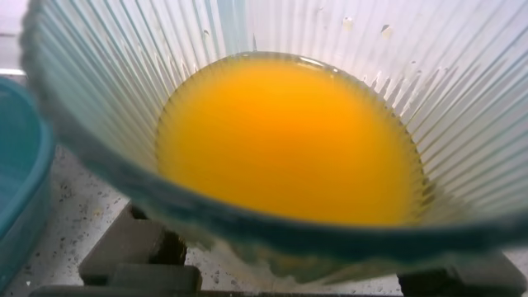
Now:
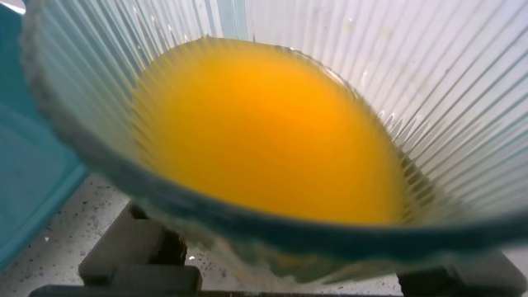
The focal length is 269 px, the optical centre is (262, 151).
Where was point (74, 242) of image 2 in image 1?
[56, 281]
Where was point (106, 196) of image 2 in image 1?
[83, 228]
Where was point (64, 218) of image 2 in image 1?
[43, 258]
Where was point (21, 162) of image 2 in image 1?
out of view
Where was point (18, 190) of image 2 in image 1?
out of view
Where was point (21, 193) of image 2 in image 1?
out of view
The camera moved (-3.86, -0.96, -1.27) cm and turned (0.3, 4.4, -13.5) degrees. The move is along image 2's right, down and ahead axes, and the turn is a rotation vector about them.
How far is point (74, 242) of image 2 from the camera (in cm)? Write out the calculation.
In image 1: (56, 281)
Lens distortion: small
Corrected for the turn = (56, 281) rotated by (-0.3, -4.4, 13.5) degrees = (-7, 234)
Disparity in x = -7 − 74 = -81 px
Pixels from centre = -7 − 262 = -269 px
Depth = (focal length × move right − pixels from centre × move ahead) ÷ disparity = (269 × (-3.86) − (-269) × (-1.27)) ÷ (-81) = (-1038.34 − 341.63) ÷ (-81) = -1379.97 ÷ (-81) = 17.0 cm
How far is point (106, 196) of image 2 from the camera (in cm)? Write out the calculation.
In image 1: (83, 228)
Lens distortion: small
Corrected for the turn = (83, 228) rotated by (-0.3, -4.4, 13.5) degrees = (37, 185)
Disparity in x = 37 − 106 = -69 px
Pixels from centre = 37 − 262 = -225 px
Depth = (focal length × move right − pixels from centre × move ahead) ÷ disparity = (269 × (-3.86) − (-225) × (-1.27)) ÷ (-69) = (-1038.34 − 285.75) ÷ (-69) = -1324.09 ÷ (-69) = 19.2 cm
